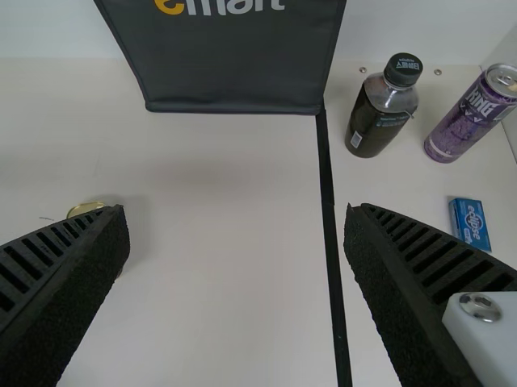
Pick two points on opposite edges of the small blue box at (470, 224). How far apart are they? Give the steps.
Physical span ≈ 4.5 cm
Edge pixels: (453, 228), (486, 222)
Apparent span = √((486 − 453)² + (228 − 222)²) = 34 px
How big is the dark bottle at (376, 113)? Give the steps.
Physical span ≈ 16.0 cm
Edge pixels: (349, 148), (418, 59)
Apparent span = √((418 − 349)² + (148 − 59)²) = 113 px
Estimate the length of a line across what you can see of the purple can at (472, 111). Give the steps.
Physical span ≈ 5.5 cm
Edge pixels: (460, 99), (490, 129)
Apparent span = √((490 − 460)² + (129 − 99)²) = 42 px
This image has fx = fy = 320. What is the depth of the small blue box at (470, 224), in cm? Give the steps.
Depth = focal length × physical span / apparent span = 320 × 4.5 / 34 = 42.4 cm
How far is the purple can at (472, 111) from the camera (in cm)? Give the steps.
Depth = focal length × physical span / apparent span = 320 × 5.5 / 42 = 41.9 cm
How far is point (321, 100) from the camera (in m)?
0.52
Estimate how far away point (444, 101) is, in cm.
56.4
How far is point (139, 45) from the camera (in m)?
0.42
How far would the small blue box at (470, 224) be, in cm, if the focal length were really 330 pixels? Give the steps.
Depth = focal length × physical span / apparent span = 330 × 4.5 / 34 = 43.7 cm
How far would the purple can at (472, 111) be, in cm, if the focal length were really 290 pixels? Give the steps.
Depth = focal length × physical span / apparent span = 290 × 5.5 / 42 = 38.0 cm
